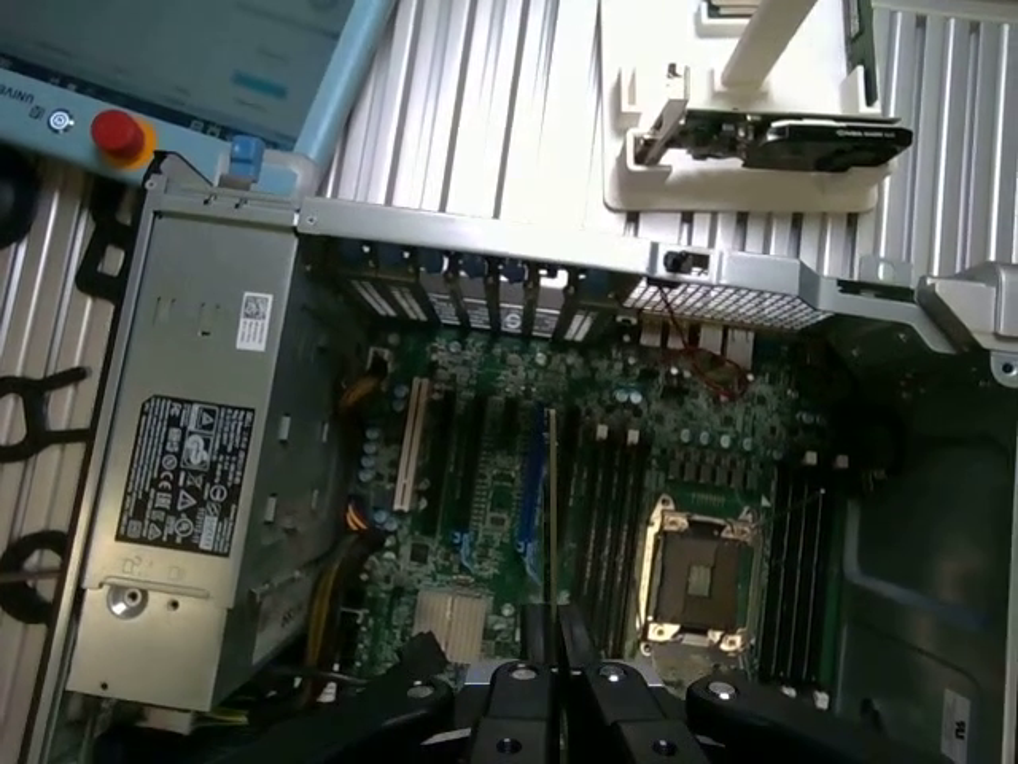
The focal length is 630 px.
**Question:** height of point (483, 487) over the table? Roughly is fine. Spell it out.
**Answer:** zero inches

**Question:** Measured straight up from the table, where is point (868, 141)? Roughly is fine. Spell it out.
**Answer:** three inches

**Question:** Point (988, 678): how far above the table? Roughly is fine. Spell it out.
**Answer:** five inches

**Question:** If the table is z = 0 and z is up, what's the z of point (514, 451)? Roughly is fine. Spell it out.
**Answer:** zero inches

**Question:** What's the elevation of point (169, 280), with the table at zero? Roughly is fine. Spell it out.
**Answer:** six inches

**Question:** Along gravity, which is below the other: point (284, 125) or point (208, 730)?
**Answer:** point (284, 125)

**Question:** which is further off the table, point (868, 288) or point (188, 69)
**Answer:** point (868, 288)

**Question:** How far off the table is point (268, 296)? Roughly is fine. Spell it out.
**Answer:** six inches

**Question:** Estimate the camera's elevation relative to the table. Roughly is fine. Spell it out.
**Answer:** seventeen inches

